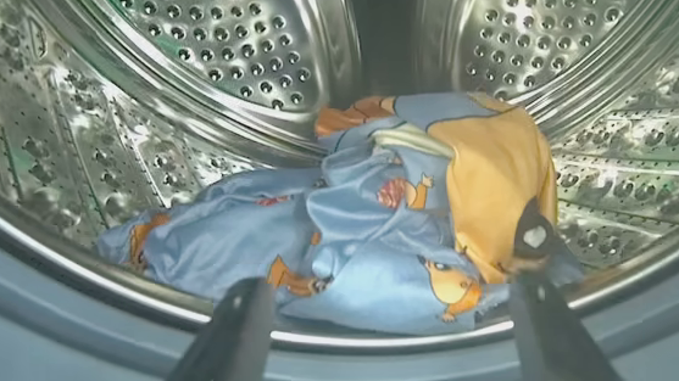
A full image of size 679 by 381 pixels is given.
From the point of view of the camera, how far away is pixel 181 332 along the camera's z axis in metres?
0.210

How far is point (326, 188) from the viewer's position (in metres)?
0.259

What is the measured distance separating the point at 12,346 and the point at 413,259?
12.5cm

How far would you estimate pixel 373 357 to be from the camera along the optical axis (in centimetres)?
20.7

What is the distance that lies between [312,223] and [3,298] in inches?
4.61

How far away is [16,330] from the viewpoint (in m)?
0.170

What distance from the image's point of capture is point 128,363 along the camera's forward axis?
0.613 feet

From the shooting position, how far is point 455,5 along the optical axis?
373mm

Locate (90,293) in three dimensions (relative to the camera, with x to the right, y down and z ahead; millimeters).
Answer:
(-79, 33, 200)

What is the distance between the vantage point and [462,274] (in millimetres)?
213

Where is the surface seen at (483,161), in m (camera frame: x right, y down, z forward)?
(0.063, -0.012, 0.251)

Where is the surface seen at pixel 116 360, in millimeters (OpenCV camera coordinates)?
(-65, 51, 185)

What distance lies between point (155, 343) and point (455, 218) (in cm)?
12.4

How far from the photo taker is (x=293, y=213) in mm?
268

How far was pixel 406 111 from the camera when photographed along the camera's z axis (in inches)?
10.40
